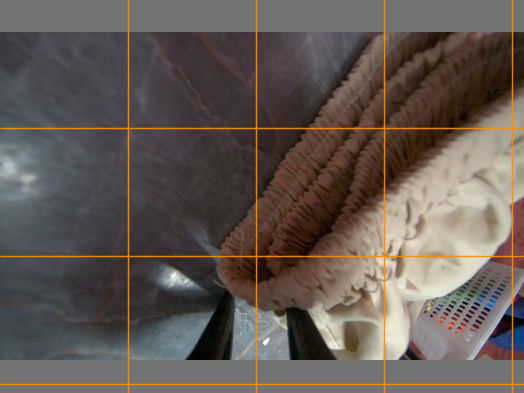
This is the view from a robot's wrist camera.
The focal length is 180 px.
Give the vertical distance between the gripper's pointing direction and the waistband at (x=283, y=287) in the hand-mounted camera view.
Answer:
up by 0.9 in
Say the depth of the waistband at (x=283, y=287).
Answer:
2.9 in
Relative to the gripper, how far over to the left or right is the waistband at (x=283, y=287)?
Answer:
right by 0.4 in
